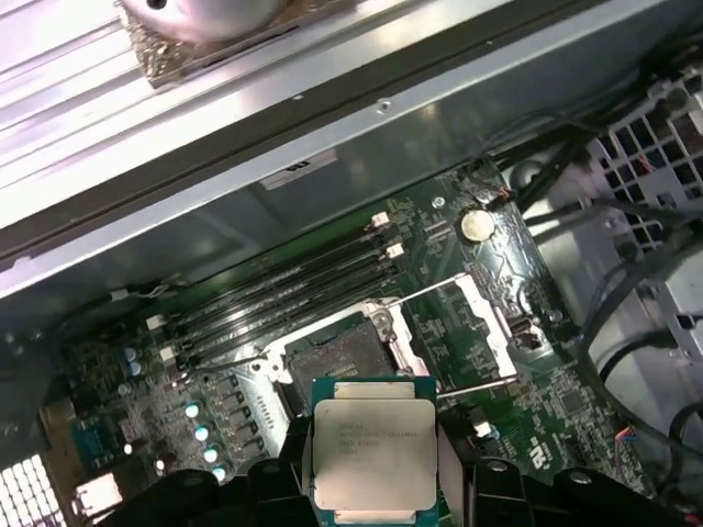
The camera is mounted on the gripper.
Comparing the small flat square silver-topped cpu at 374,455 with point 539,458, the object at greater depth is point 539,458.
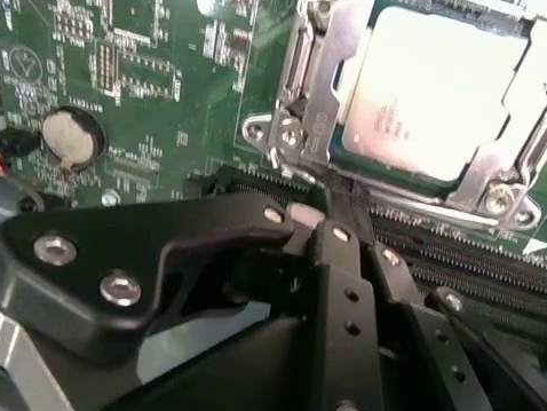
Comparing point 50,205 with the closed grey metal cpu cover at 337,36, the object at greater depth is point 50,205.
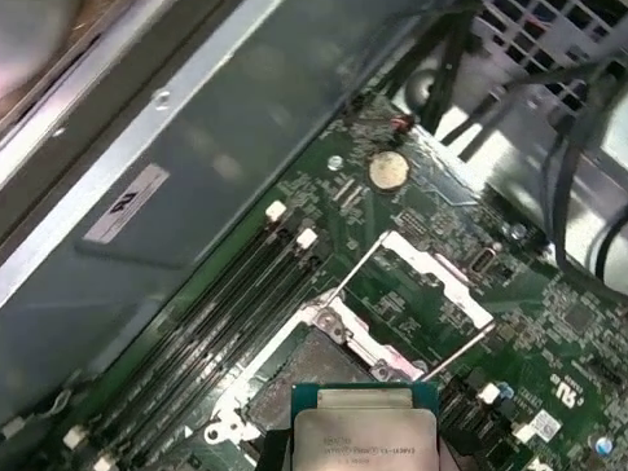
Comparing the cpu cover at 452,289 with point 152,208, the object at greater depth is the cpu cover at 452,289.
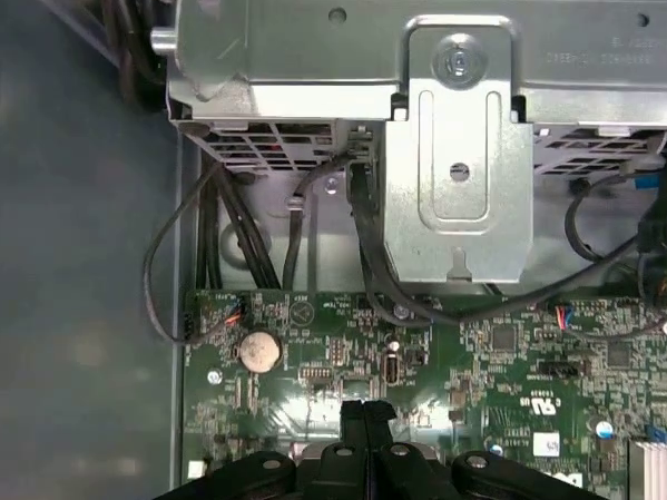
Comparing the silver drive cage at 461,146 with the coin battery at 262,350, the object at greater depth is the coin battery.
